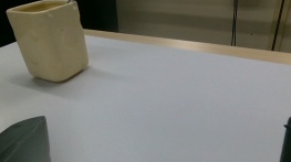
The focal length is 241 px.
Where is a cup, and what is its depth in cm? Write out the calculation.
Location: (51, 40)
Opposite edges: (20, 48), (83, 33)
Size in the image = √((83 − 20)² + (48 − 33)²) = 65 px
True size ≈ 9.5 cm
Distance = focal length × true size / size in the image = 241 × 9.5 / 65 = 35.2 cm
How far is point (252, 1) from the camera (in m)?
1.28
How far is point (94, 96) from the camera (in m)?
0.33
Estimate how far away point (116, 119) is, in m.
0.28
